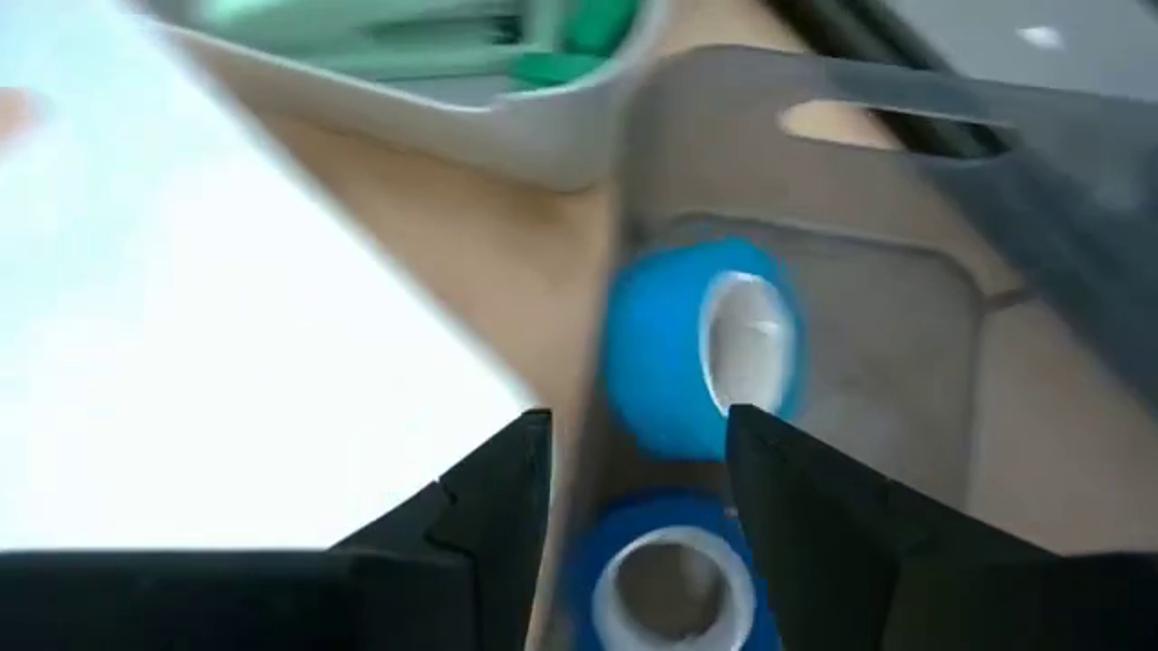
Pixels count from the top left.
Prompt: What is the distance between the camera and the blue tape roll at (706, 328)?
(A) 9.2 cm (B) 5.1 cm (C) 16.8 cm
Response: (C) 16.8 cm

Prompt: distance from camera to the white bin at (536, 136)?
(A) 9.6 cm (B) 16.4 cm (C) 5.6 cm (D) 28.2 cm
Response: (B) 16.4 cm

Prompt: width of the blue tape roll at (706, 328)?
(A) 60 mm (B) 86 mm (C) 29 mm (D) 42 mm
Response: (A) 60 mm

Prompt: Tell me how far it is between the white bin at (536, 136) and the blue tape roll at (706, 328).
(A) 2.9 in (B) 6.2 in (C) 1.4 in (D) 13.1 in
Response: (A) 2.9 in

